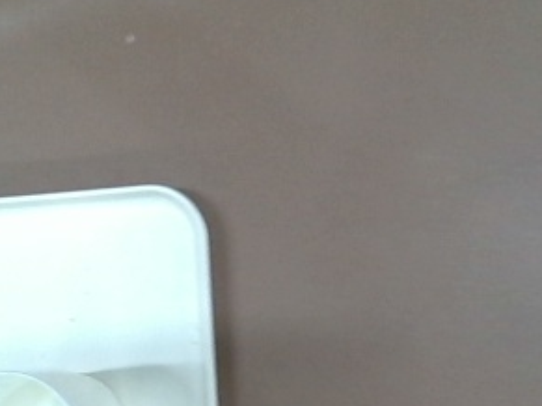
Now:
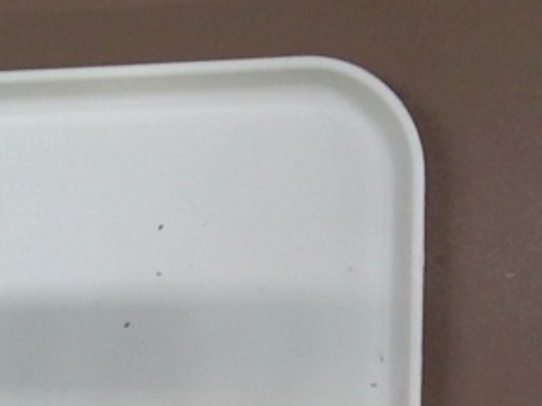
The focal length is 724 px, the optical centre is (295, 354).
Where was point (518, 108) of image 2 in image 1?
[254, 203]
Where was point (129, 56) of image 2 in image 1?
[65, 184]
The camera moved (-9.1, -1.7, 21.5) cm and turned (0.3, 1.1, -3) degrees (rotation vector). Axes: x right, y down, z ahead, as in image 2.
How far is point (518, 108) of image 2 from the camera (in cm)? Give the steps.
In image 1: (254, 203)
Lens distortion: small
With the camera's turn undone = (254, 203) rotated by (-0.3, -1.1, 3) degrees = (248, 204)
Parallax in x = 248 - 518 = -270 px
Pixels from centre = 248 - 295 = -47 px
Depth = (focal length × move right - pixels from centre × move ahead) / parallax = (724 × (-9.1) - (-47) × 21.5) / (-270) = (-6588.4 - (-1010.5)) / (-270) = -5577.9 / (-270) = 20.7 cm
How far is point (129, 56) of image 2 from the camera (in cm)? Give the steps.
In image 1: (65, 184)
Lens distortion: small
With the camera's turn undone = (65, 184) rotated by (-0.3, -1.1, 3) degrees = (59, 175)
Parallax in y = 175 - 56 = 119 px
Pixels from centre = 175 - 354 = -179 px
Depth = (focal length × move down - pixels from centre × move ahead) / parallax = (724 × (-1.7) - (-179) × 21.5) / 119 = (-1230.8 - (-3848.5)) / 119 = 2617.7 / 119 = 22.0 cm
